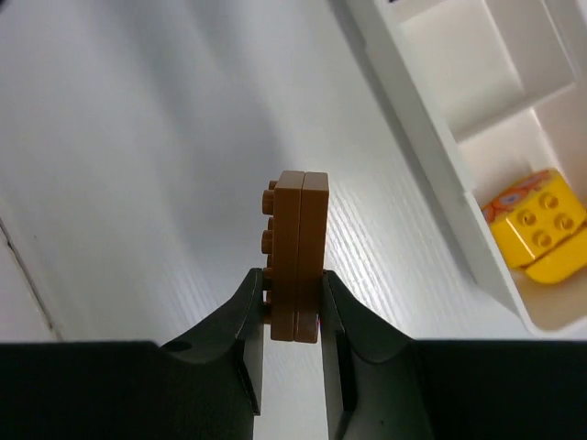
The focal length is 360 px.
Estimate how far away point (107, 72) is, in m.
0.236
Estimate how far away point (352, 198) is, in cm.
24.6
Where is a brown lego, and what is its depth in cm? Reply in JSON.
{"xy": [315, 190], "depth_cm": 12.2}
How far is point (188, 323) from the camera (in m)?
0.252
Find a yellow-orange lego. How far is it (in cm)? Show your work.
Pixel: (538, 214)
Edges: (518, 181), (566, 277)
Apparent size = √((566 − 518)² + (277 − 181)²) = 107 px
True size ≈ 6.7 cm
Distance from the camera = focal length × true size ÷ apparent size = 360 × 6.7 ÷ 107 = 22.5 cm
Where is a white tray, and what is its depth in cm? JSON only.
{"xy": [481, 77], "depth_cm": 23.6}
